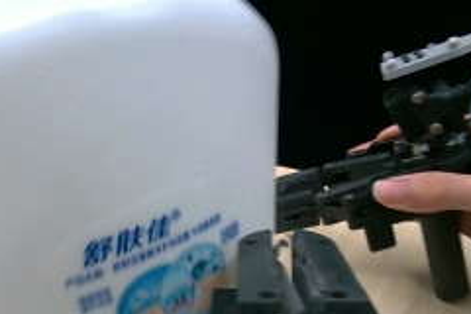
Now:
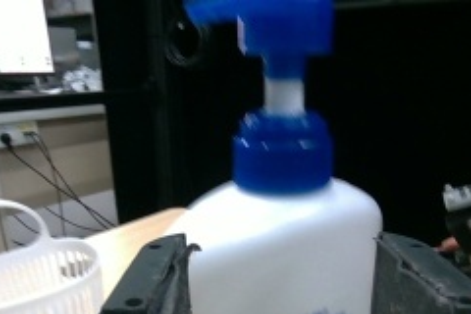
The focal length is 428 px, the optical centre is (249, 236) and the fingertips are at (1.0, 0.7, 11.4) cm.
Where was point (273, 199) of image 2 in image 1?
out of view
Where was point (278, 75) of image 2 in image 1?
out of view
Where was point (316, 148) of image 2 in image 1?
out of view
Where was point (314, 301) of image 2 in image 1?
[151, 199]
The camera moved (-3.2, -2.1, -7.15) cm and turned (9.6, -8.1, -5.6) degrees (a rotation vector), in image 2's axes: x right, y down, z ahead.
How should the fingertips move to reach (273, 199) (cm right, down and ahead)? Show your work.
In image 1: out of view, so can't triangulate
Depth by eye ≈ 15.3 cm
Right of the camera = (x - centre x) * depth / focal length = (273 - 249) * 15.3 / 428 = 0.9 cm
Down from the camera = (y - centre y) * depth / focal length = (199 - 236) * 15.3 / 428 = -1.3 cm
From the fingertips = (right, down, depth) - fingertips = (0.9, -1.3, 15.3) - (1.0, 0.7, 11.4) = (-0.1, -2.0, 3.9) cm
Would the fingertips close on that exact spot? no
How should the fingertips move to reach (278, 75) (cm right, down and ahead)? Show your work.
In image 1: out of view, so can't triangulate
Depth by eye ≈ 14.5 cm
Right of the camera = (x - centre x) * depth / focal length = (278 - 249) * 14.5 / 428 = 1.0 cm
Down from the camera = (y - centre y) * depth / focal length = (75 - 236) * 14.5 / 428 = -5.5 cm
From the fingertips = (right, down, depth) - fingertips = (1.0, -5.5, 14.5) - (1.0, 0.7, 11.4) = (0.0, -6.2, 3.1) cm
Would the fingertips close on that exact spot? no
